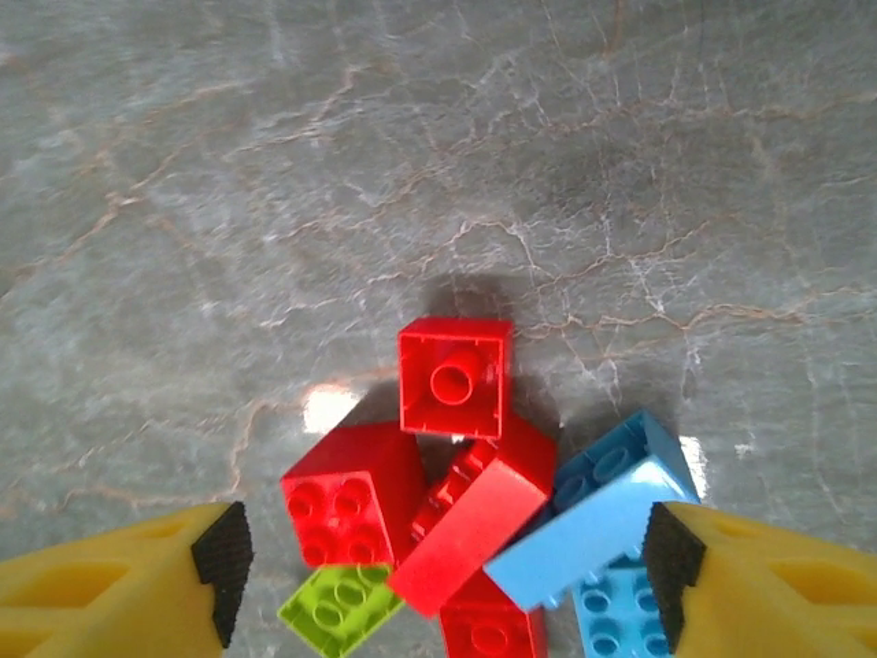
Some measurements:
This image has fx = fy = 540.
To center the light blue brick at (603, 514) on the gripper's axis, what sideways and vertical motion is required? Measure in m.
It's 0.044 m to the right and 0.039 m down.
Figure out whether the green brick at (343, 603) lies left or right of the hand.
I'd say left.
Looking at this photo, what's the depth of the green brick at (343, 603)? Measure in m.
Roughly 0.203 m from the viewpoint.
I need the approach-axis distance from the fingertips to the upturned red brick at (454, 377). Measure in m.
Roughly 0.072 m.
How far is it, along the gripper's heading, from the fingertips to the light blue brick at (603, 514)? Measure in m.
Close to 0.041 m.
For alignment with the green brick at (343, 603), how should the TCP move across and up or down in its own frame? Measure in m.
The sideways and vertical offset from the gripper's axis to the green brick at (343, 603) is 0.039 m to the left and 0.112 m down.
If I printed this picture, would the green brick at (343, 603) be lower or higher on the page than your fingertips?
The green brick at (343, 603) is lower in the picture.
